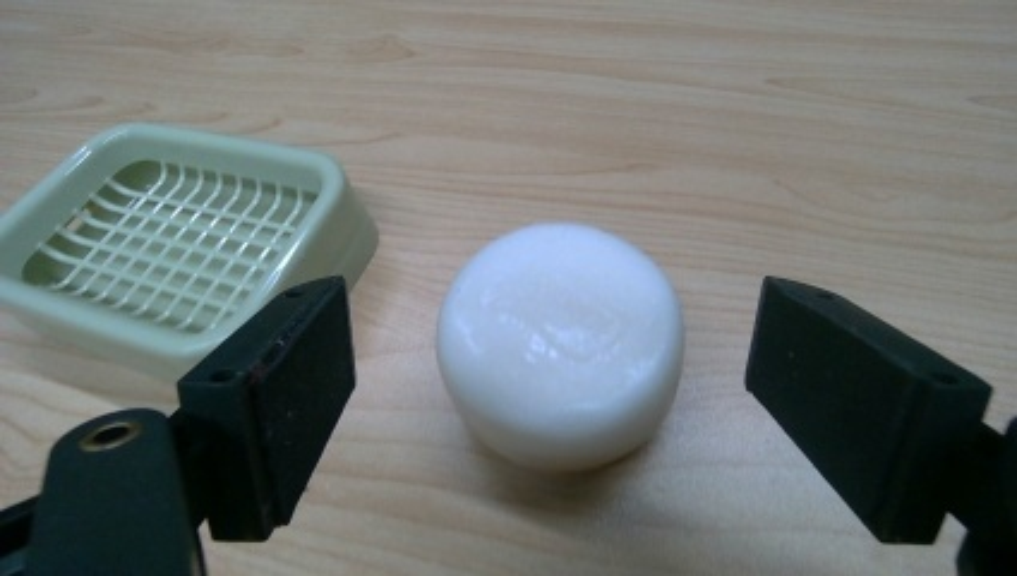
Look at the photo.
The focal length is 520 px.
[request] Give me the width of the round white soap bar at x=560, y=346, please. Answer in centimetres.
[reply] 6.0 cm.
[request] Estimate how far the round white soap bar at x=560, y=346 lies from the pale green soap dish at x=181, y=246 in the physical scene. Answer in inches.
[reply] 6.0 in.
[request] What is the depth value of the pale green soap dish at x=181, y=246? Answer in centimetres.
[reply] 19.2 cm.
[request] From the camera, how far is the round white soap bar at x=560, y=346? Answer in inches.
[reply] 4.9 in.
